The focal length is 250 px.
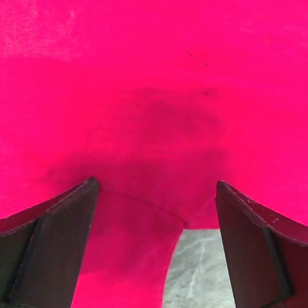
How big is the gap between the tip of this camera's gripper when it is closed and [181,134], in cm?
3.7

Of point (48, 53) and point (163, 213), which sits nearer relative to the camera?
point (48, 53)

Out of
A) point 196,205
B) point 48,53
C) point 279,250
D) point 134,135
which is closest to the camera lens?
point 279,250

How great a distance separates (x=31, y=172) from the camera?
0.141m

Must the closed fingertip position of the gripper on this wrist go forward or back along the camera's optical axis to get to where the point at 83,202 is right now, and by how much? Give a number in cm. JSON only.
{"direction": "back", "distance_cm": 2.1}

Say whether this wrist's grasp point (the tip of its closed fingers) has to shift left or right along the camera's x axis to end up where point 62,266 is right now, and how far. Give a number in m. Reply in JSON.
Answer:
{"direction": "left", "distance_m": 0.038}

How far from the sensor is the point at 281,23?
0.532ft

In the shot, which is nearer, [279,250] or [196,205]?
[279,250]

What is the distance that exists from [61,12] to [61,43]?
1.5 cm

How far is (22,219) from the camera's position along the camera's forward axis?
88 millimetres

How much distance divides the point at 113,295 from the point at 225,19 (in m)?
0.195

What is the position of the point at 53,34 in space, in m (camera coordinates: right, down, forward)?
(-0.051, -0.060, 0.129)

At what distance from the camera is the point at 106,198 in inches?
6.17

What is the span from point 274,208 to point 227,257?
9.5 centimetres

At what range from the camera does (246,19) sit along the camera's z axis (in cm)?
15.5

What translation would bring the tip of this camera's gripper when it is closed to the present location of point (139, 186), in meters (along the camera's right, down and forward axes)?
(-0.010, 0.002, 0.011)

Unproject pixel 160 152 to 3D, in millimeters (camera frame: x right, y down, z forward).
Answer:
(4, -1, 159)

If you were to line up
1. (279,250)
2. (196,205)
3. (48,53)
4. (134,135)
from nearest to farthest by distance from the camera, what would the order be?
(279,250)
(48,53)
(134,135)
(196,205)

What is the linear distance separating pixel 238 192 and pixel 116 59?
0.315 ft

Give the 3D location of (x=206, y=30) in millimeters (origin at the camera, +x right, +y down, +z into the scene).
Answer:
(32, -74, 149)

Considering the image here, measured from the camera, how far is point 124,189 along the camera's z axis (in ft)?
0.519

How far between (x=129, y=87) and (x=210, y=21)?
6.3cm

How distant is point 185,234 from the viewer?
18.0 centimetres

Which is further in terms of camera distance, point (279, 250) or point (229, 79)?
point (229, 79)

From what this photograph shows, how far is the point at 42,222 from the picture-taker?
3.46 inches

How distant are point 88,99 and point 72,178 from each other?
0.047 meters

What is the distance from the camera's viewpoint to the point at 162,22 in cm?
14.1
